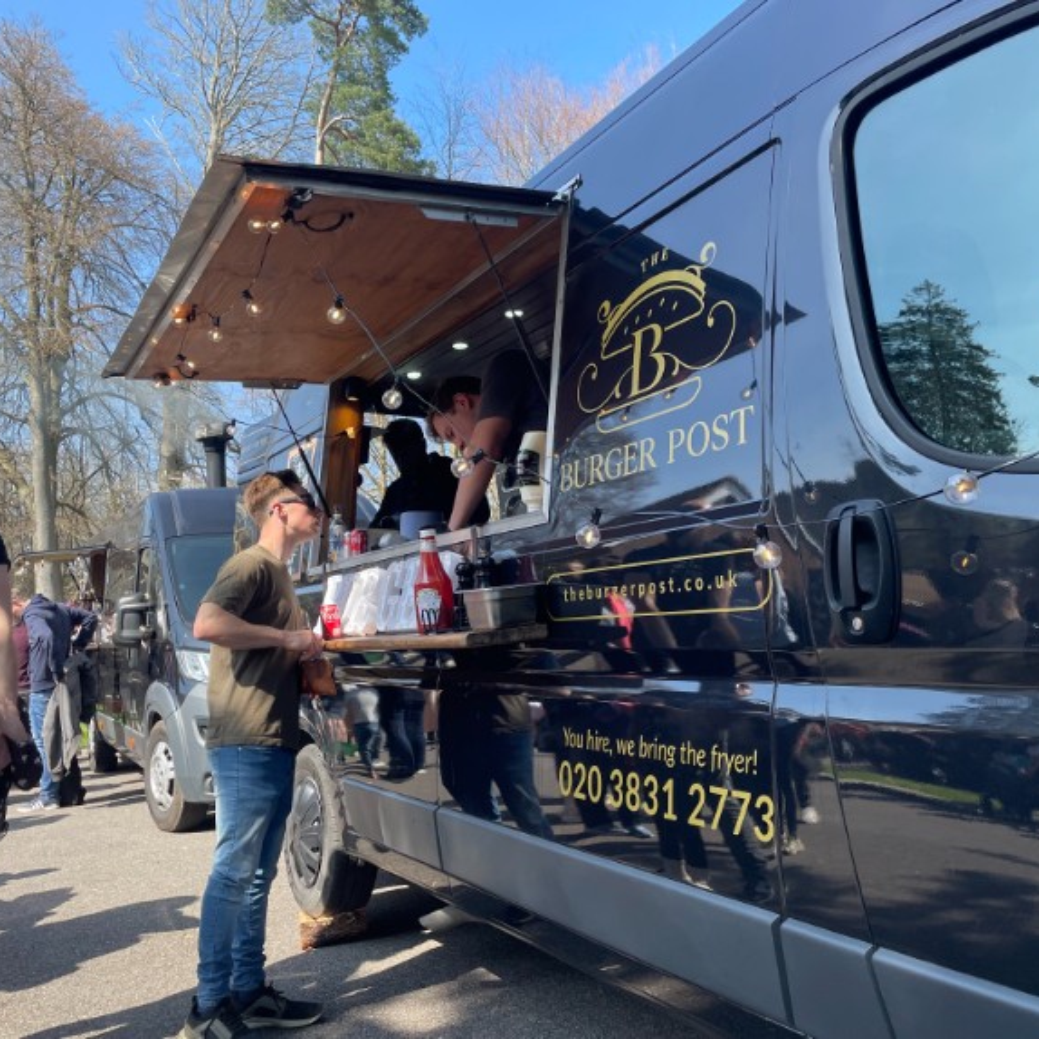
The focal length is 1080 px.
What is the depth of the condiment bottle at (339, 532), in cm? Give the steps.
Endpoints: (338, 509), (337, 561)
Physical span ≈ 26.2 cm
Span in the image = √((338 - 337)² + (561 - 509)²) = 52 px
Depth = focal length × physical span / span in the image = 1080 × 26.2 / 52 = 544.2 cm
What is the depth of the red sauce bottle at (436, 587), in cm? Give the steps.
Endpoints: (429, 528), (436, 633)
Physical span ≈ 31.7 cm
Span in the image = √((436 - 429)² + (633 - 528)²) = 105 px
Depth = focal length × physical span / span in the image = 1080 × 31.7 / 105 = 326.1 cm
